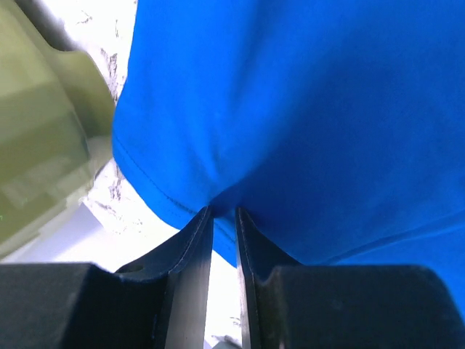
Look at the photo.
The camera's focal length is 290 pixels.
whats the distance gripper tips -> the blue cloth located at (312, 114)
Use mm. 74 mm
